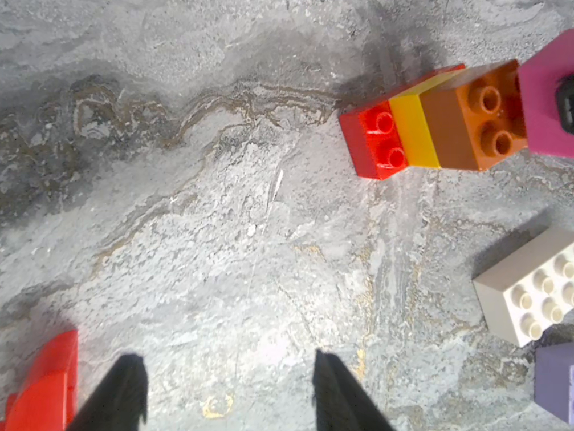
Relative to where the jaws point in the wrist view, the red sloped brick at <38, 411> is 41 millimetres down.
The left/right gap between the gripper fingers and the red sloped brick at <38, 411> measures 65 millimetres to the left.
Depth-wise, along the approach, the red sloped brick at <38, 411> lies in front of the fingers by 18 millimetres.
